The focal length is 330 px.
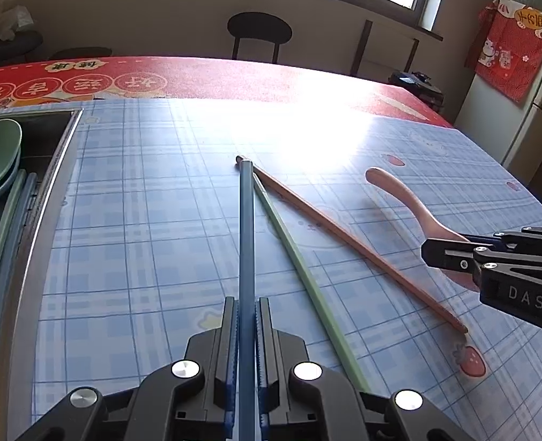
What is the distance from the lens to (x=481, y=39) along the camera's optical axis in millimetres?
1396

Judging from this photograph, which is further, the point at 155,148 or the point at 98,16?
the point at 98,16

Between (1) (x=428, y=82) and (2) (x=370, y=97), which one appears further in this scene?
(1) (x=428, y=82)

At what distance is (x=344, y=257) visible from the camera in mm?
219

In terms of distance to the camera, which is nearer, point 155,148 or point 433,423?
point 433,423

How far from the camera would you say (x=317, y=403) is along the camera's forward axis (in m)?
0.071

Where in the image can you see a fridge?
[526,100]

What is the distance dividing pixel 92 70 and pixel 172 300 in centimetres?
41.0

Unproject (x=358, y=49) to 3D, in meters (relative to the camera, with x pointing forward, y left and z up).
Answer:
(1.364, -0.422, 0.797)

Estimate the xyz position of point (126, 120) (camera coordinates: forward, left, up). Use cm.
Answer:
(29.6, 14.2, 10.0)

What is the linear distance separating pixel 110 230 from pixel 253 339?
125 mm

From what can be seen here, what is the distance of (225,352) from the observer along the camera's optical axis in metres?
0.087

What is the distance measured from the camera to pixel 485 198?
0.362 metres

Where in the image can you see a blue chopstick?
(246, 234)

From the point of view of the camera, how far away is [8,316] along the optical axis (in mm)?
89

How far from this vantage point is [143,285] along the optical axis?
0.165 metres

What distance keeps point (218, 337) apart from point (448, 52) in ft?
6.626

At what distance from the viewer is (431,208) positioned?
11.92 inches

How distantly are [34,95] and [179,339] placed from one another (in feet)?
1.185

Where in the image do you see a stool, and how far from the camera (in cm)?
(259, 30), 108.6 cm
